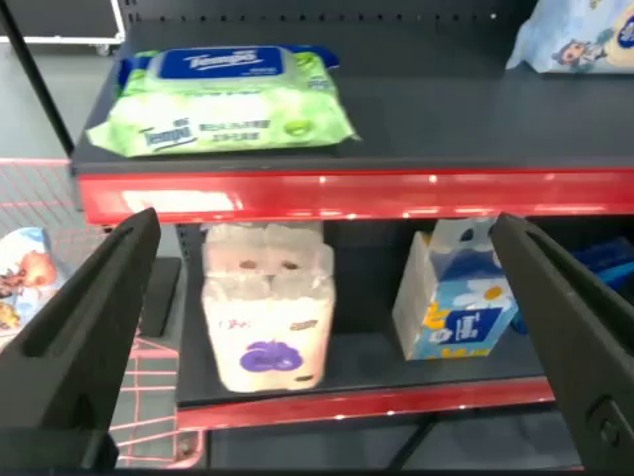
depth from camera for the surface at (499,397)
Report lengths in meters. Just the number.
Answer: 0.697
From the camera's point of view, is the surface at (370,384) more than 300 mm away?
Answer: yes
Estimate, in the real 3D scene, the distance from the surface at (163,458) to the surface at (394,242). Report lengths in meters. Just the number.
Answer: 0.716
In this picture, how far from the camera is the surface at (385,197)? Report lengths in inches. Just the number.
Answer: 13.7
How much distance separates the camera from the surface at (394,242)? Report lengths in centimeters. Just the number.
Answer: 83.6
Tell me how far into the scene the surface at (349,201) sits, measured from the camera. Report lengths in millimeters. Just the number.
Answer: 345
